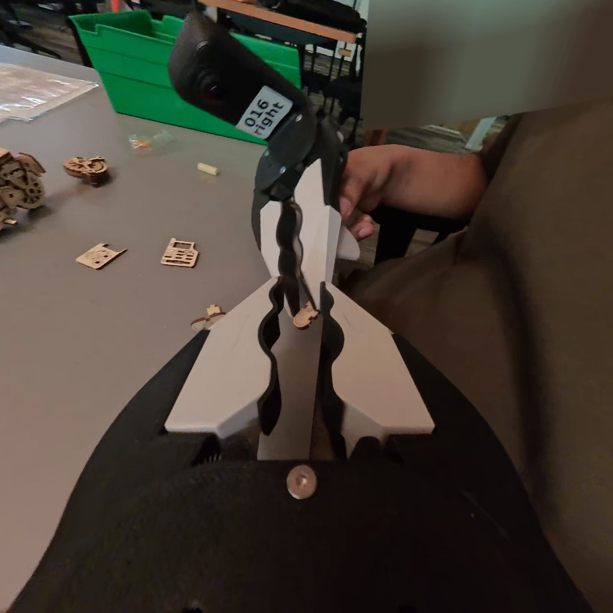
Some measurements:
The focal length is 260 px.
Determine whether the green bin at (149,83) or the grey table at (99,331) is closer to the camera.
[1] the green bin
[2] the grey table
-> 2
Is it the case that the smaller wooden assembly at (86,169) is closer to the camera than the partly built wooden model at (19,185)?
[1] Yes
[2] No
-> 2
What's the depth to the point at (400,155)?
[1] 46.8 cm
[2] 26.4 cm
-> 2
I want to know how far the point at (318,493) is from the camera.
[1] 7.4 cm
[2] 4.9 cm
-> 2
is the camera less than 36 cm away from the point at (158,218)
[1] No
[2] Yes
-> 2
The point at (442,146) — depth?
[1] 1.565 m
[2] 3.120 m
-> 2
